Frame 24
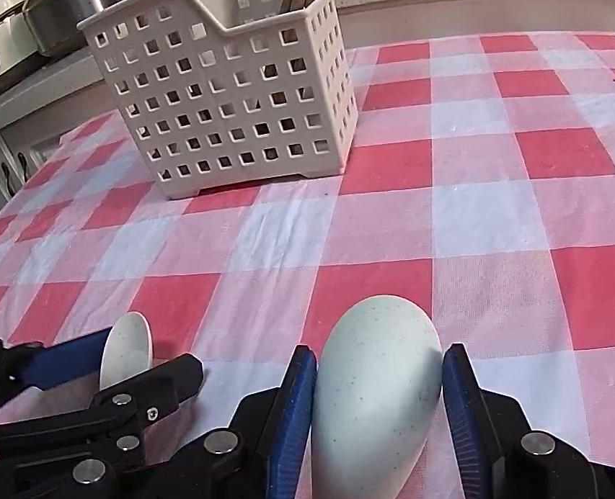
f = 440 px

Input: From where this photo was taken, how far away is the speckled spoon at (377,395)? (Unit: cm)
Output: 10.3 cm.
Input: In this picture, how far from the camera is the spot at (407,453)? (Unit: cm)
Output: 10.5 cm.
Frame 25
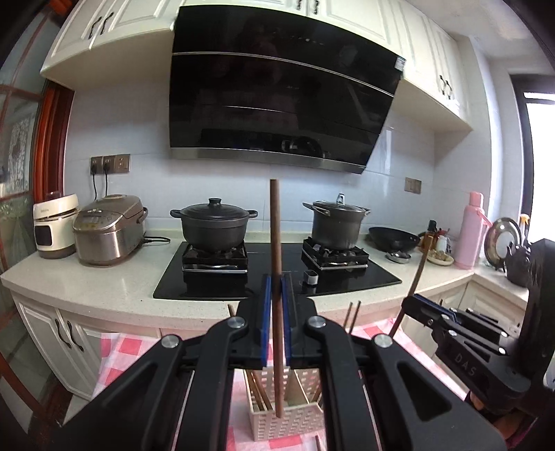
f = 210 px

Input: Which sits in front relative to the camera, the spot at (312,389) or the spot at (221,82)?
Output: The spot at (312,389).
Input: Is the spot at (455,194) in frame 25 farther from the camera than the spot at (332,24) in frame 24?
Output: Yes.
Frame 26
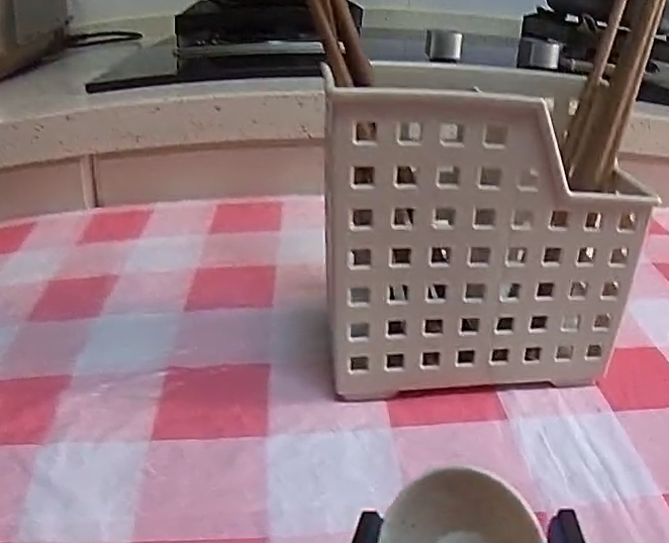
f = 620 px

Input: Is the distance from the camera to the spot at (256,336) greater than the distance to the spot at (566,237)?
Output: Yes.
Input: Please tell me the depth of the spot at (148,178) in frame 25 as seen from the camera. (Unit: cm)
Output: 85.8 cm.
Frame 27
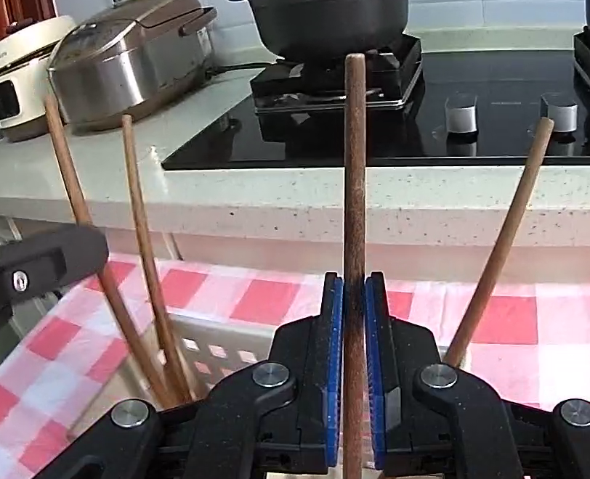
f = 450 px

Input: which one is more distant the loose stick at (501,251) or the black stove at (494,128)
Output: The black stove.
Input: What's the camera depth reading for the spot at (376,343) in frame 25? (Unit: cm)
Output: 6.2 cm.
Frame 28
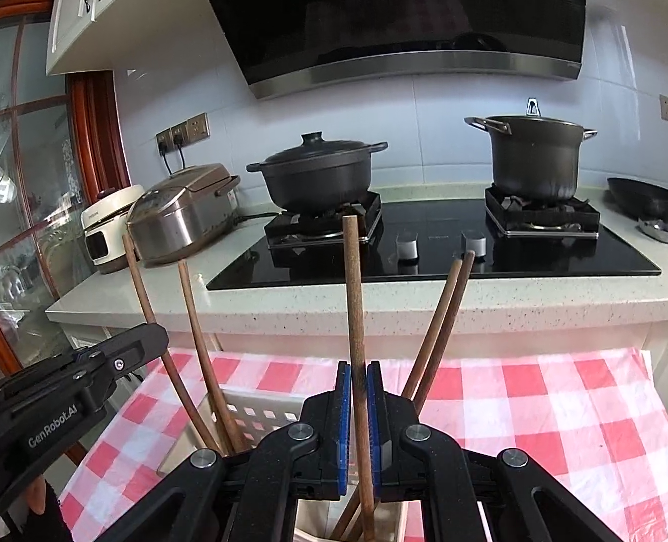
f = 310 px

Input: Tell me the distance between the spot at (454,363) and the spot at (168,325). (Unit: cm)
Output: 47.1 cm.
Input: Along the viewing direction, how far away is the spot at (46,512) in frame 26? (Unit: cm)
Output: 23.4 cm.
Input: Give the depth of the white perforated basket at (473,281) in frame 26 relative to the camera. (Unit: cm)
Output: 26.7 cm.
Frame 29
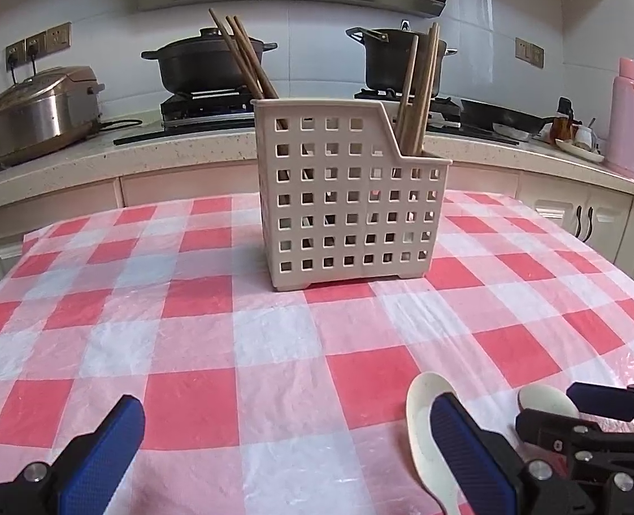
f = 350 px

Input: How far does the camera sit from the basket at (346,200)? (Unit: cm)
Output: 25.4 cm.
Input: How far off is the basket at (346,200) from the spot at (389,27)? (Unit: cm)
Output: 102.9 cm.
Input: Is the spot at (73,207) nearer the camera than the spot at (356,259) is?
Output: No.
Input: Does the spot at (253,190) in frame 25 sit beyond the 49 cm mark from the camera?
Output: Yes.
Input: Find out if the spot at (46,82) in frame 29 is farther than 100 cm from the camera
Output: No.
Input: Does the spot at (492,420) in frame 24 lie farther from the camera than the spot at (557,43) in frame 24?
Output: No.
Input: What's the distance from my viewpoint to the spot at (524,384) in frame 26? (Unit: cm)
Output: 30.4 cm.
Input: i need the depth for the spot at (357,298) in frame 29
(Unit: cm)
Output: 27.3 cm.
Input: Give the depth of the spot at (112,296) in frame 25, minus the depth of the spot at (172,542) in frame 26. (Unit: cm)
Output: 20.5 cm.
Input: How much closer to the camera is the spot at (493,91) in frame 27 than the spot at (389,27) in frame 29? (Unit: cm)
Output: 43.2 cm.
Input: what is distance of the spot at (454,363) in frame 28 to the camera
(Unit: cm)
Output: 38.2 cm.
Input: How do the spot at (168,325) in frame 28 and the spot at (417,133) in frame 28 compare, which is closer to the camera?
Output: The spot at (168,325) in frame 28.
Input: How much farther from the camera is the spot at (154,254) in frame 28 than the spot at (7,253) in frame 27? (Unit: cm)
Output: 59.6 cm.
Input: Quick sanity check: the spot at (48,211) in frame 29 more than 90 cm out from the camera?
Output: No.
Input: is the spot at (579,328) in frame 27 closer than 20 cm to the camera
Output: No.
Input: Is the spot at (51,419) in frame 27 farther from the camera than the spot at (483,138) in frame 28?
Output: No.
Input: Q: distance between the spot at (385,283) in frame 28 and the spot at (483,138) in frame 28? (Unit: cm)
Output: 62.1 cm.
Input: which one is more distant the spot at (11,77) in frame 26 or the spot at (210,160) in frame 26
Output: The spot at (11,77) in frame 26.
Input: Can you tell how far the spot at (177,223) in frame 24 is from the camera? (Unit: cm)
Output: 29.5 cm.
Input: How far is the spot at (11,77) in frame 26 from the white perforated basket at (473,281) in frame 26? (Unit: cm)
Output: 73.5 cm.
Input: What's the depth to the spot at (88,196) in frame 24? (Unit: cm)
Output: 38.9 cm.
